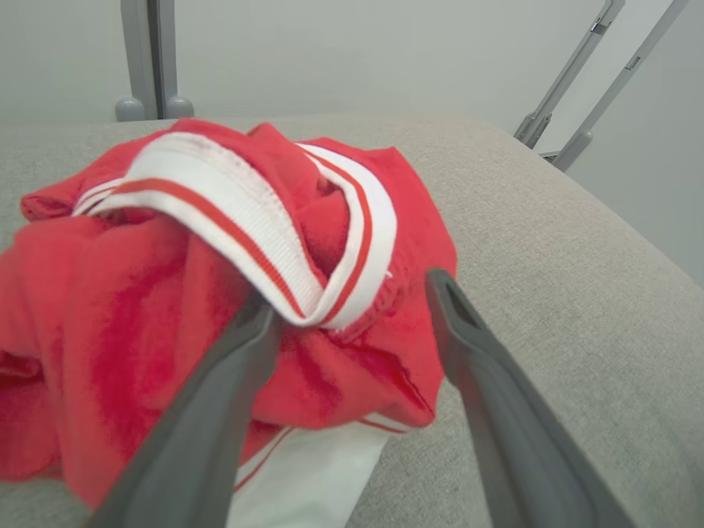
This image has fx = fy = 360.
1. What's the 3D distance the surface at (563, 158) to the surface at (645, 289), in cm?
100.2
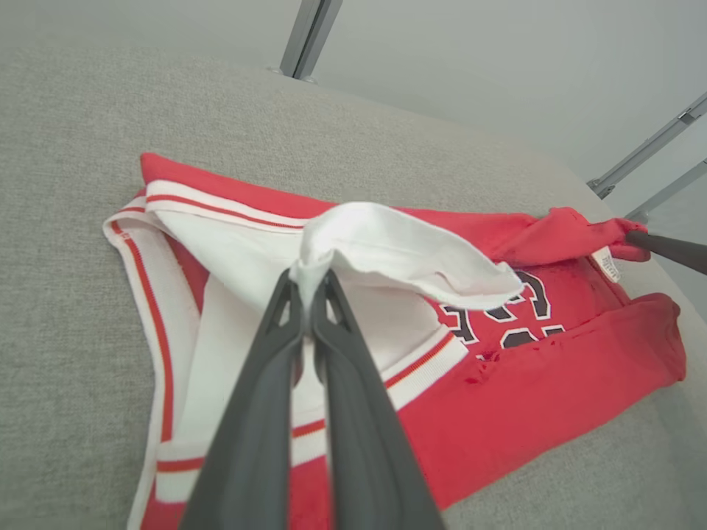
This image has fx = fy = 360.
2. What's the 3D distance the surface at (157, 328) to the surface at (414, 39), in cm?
70.2
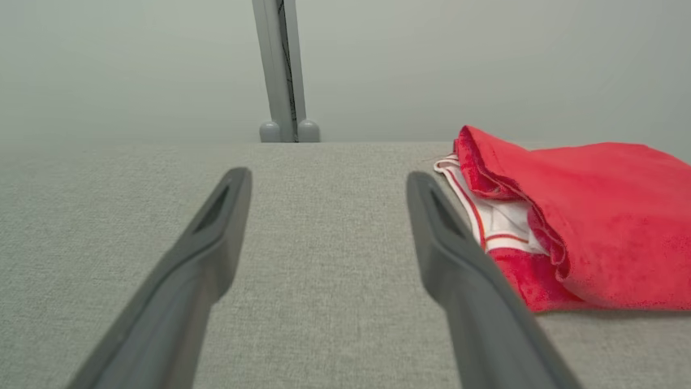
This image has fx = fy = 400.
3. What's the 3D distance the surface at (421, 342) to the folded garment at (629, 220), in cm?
16.3
